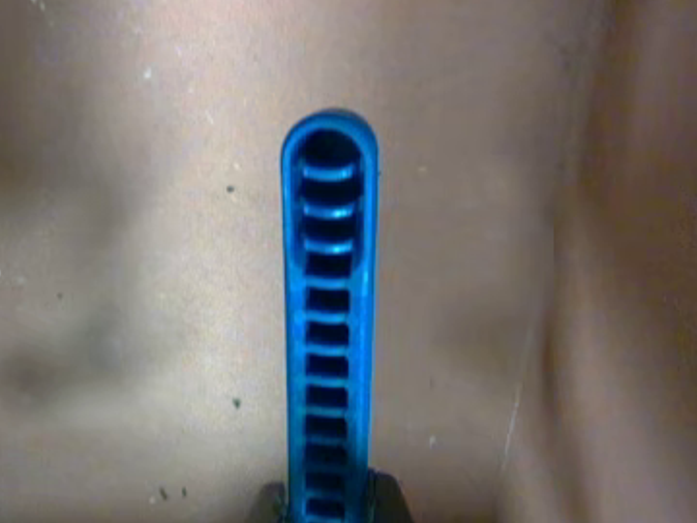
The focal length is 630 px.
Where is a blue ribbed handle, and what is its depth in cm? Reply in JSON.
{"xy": [330, 159], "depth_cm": 7.1}
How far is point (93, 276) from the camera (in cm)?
14.7
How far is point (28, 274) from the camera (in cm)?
14.6
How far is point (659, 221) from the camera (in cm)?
11.2
